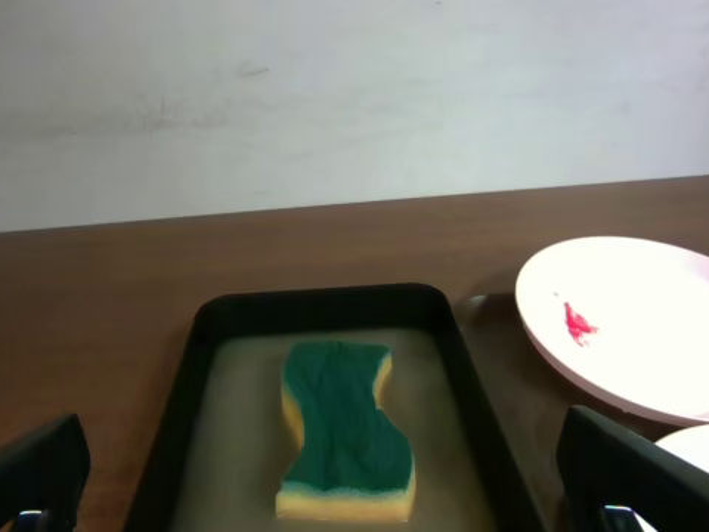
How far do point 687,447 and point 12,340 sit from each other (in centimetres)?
49.7

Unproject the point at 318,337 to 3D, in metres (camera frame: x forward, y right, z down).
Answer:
(0.381, -0.029, 0.057)

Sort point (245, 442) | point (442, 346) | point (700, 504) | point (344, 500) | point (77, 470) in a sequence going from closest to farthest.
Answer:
point (700, 504), point (77, 470), point (344, 500), point (245, 442), point (442, 346)

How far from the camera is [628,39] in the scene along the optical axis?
57.4 cm

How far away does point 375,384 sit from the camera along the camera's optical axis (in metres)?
0.30

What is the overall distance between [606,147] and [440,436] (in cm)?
50.9

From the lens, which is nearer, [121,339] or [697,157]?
[121,339]

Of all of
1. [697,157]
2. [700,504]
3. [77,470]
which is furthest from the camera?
[697,157]

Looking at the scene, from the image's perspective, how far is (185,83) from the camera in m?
0.54

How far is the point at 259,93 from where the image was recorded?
0.56 metres

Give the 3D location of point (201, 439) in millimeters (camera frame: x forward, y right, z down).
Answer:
(296, -96, 109)

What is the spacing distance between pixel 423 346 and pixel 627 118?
18.06 inches

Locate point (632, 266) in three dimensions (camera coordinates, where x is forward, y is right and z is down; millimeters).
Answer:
(416, 234, 1)

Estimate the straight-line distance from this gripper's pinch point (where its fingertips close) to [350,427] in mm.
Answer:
183

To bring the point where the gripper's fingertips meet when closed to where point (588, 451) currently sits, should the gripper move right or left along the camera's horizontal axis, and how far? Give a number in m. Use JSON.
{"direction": "right", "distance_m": 0.048}

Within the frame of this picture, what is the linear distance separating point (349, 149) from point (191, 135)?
194 mm

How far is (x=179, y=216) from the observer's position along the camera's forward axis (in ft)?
2.03

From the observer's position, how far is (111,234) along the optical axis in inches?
22.86

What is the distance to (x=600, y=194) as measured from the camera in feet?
2.07

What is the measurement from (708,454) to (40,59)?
26.76 inches

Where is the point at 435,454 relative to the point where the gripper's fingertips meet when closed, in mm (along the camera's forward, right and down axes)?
(191, 54, 78)

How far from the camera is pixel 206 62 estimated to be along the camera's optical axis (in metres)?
0.53

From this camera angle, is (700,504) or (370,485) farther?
(370,485)

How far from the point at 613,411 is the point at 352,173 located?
1.333 ft

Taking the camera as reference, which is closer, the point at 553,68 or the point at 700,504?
the point at 700,504

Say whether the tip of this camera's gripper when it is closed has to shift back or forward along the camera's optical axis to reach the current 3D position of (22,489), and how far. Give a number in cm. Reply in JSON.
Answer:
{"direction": "back", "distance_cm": 2.3}

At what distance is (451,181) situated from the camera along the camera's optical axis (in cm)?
63.8
